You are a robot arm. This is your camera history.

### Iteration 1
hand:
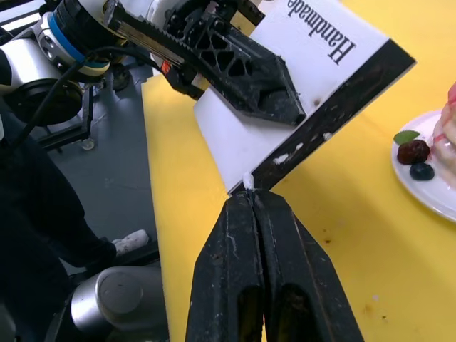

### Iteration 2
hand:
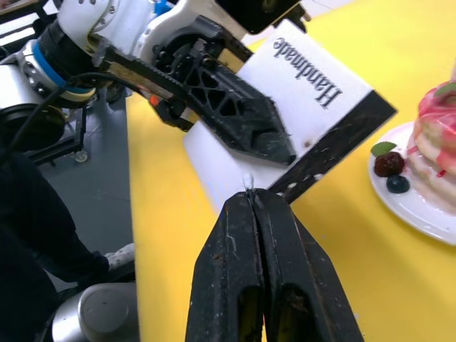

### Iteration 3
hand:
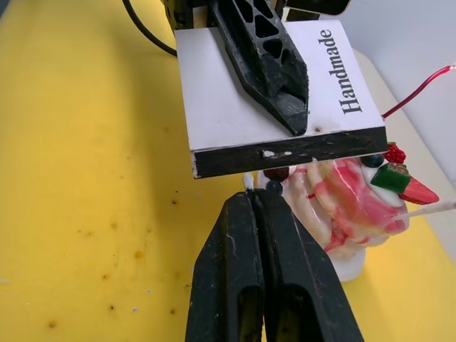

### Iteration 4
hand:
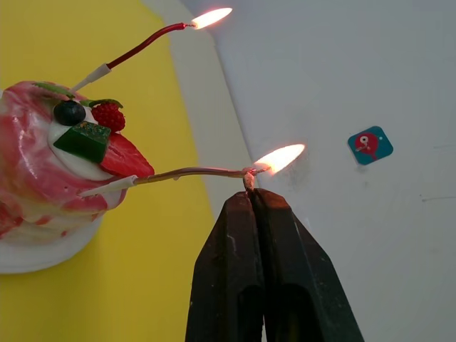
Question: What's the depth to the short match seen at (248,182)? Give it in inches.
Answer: 3.9

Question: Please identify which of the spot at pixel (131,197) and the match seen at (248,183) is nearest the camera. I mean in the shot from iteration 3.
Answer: match seen at (248,183)

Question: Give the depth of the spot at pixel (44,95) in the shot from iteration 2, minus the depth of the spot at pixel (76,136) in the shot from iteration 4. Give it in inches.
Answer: 4.5

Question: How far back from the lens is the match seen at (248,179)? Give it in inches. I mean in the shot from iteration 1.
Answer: 4.3

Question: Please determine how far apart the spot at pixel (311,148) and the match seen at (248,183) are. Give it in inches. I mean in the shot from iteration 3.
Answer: 1.1

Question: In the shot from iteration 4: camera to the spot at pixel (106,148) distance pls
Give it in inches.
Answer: 6.0

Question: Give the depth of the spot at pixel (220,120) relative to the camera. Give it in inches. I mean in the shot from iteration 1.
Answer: 5.2

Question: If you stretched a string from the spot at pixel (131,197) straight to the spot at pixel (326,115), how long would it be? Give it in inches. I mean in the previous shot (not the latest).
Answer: 4.6

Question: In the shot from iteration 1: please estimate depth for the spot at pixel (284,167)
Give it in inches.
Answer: 4.3

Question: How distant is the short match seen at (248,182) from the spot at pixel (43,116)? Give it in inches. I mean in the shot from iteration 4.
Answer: 4.3

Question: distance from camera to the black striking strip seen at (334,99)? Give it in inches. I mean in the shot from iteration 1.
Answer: 3.7

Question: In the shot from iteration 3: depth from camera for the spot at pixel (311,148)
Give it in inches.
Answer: 4.0

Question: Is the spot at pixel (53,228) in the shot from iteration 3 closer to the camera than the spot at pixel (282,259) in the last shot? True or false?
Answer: False

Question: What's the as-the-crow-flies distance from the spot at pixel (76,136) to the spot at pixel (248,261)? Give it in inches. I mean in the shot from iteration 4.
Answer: 4.6

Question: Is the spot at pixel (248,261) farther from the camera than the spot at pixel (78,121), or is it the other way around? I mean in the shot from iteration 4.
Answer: spot at pixel (78,121)

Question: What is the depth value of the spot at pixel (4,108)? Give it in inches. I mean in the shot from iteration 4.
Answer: 5.0

